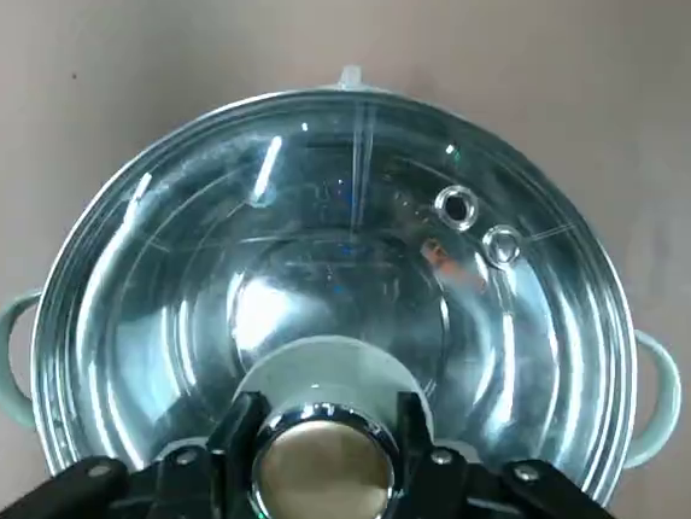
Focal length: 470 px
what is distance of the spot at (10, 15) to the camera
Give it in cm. The depth is 31.1 cm.
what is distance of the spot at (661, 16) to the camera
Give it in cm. The depth is 29.8 cm.
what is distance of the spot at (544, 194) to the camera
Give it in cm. The depth is 17.0 cm.
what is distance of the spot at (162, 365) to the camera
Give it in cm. The depth is 20.3 cm.
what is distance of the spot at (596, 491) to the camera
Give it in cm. The depth is 16.6 cm.
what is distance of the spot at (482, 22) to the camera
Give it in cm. The depth is 30.2 cm.
